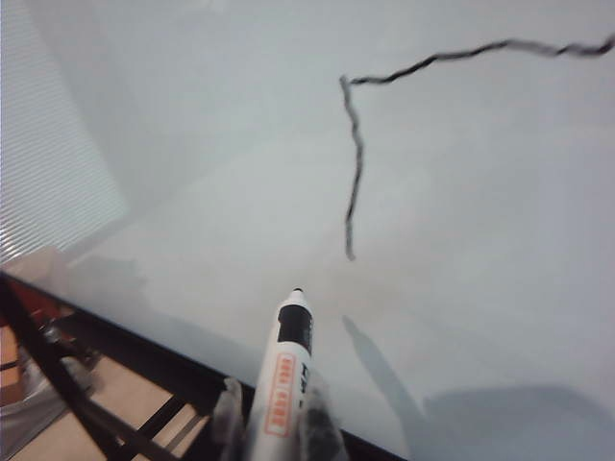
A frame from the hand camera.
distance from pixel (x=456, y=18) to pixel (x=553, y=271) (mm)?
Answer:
The distance is about 96 mm.
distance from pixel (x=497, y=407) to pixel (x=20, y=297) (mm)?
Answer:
The distance is about 889 mm.
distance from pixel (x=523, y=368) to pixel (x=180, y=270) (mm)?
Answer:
The distance is about 249 mm.
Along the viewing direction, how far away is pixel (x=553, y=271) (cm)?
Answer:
It's 16.2 cm away.
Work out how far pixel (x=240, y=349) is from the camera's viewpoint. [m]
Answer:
It's 0.355 m away.
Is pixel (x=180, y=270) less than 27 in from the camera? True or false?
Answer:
True
